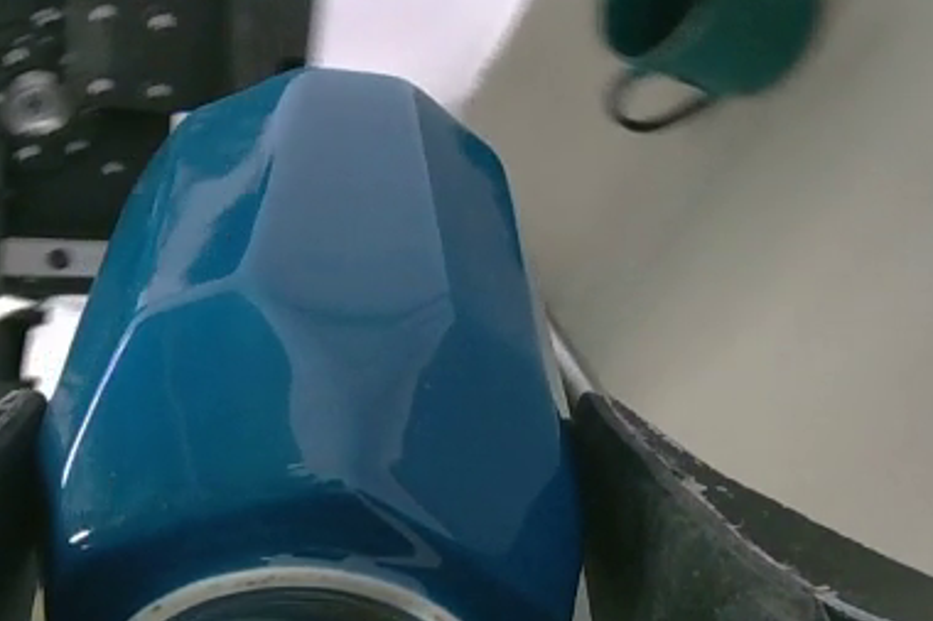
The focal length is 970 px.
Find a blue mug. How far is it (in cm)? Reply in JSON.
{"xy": [313, 553], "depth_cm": 9.7}
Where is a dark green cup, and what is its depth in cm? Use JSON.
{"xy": [705, 8], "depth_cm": 47.5}
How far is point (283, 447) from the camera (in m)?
0.10
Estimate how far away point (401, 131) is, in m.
0.16
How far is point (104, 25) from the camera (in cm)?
23.5
